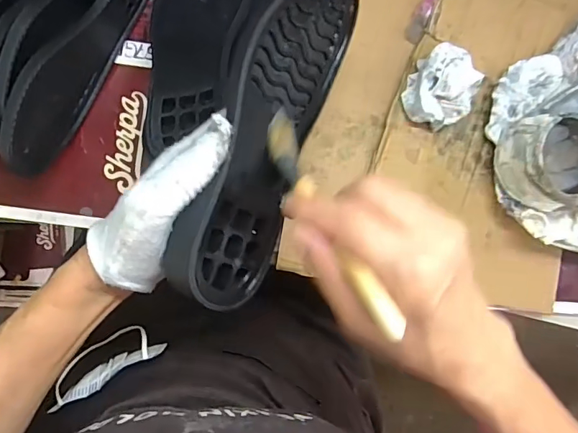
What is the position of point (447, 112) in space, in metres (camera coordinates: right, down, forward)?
(0.132, -0.087, 0.398)

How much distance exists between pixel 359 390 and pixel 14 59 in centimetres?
41.5

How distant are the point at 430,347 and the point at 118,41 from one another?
0.358 m

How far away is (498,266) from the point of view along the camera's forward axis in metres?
0.434

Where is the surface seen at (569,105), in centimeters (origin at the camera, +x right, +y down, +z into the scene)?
(22.3, -8.9, 38.4)

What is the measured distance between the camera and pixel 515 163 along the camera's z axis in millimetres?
385

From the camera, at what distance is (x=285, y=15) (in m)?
0.279

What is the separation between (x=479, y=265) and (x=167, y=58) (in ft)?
1.053

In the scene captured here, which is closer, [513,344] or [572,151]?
[513,344]

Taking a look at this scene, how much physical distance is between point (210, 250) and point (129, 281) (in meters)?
0.054

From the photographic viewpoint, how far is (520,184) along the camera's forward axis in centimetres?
38.9

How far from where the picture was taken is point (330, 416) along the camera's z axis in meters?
0.391

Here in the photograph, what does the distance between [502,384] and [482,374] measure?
0.017 meters

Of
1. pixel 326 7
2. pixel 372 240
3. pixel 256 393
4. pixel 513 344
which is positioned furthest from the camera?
pixel 256 393

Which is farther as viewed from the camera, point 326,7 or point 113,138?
point 113,138

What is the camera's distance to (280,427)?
0.234 m

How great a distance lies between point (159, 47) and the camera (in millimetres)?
376

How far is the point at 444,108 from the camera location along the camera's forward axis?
0.399 metres

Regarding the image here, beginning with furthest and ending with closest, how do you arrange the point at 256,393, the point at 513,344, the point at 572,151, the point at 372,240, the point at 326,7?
the point at 572,151
the point at 256,393
the point at 326,7
the point at 513,344
the point at 372,240

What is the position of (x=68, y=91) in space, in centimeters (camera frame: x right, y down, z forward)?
(-17.7, -10.0, 37.4)

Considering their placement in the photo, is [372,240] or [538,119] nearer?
[372,240]

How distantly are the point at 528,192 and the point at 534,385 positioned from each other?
0.572ft

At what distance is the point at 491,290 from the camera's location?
43.8cm
